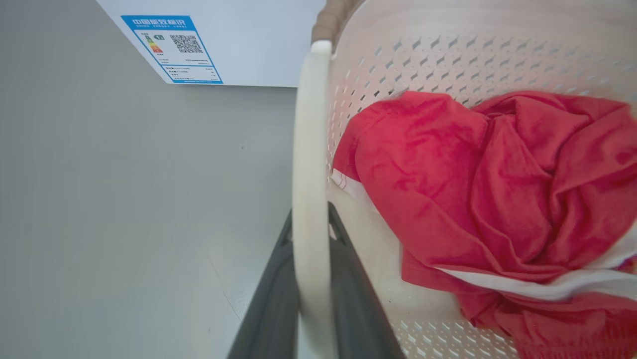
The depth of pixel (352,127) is 211 millimeters.
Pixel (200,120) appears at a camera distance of 251 millimeters.
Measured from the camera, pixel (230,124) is 250 millimeters away.
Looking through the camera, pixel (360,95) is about 190 millimeters away.
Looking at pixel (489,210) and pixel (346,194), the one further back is pixel (346,194).
